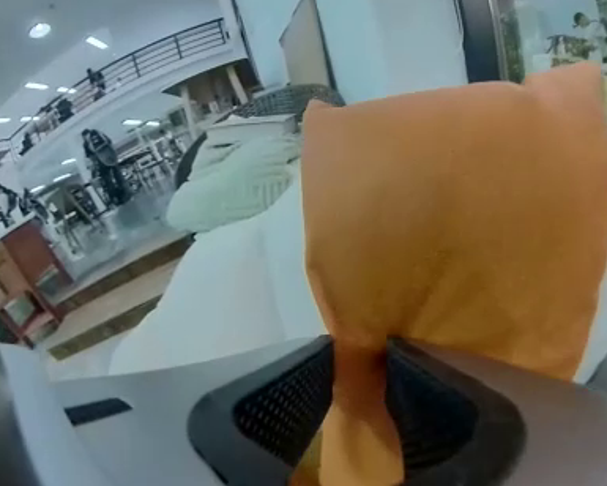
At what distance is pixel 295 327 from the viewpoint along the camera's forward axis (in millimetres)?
309

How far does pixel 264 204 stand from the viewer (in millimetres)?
402

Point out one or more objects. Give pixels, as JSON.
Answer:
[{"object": "orange cushion", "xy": [464, 216]}]

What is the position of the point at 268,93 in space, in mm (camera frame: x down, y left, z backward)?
(-510, 140, -742)

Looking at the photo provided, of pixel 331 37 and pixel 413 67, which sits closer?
pixel 413 67

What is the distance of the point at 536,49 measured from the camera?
29.3 cm

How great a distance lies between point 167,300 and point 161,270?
1.08 m

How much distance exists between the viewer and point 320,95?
1.982ft

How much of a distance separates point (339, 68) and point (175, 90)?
1.34m

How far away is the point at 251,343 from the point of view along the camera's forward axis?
0.33 m

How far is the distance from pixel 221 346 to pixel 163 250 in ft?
4.03

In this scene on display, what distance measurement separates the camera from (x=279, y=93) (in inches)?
28.30

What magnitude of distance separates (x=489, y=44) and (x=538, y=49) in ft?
0.44

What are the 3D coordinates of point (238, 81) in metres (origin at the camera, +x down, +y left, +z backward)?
(-1.056, 0.478, -1.396)

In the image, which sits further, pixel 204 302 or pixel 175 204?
pixel 175 204

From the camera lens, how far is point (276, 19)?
1.01 meters

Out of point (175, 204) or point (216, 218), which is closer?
point (216, 218)

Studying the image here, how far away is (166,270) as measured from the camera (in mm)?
1294
